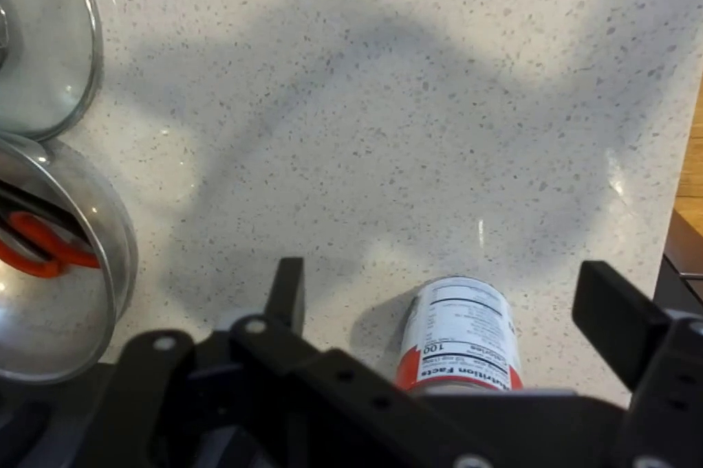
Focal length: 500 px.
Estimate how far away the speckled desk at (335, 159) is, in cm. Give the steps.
Real span ≈ 41.5 cm
Endpoints: (60, 137), (676, 188)
Apparent span = sqrt((676 - 60)^2 + (188 - 137)^2) = 618 px
Depth = focal length * real span / apparent span = 500 * 41.5 / 618 = 33.6 cm
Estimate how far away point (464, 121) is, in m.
0.309
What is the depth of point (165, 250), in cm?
39.4
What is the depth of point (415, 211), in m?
0.339
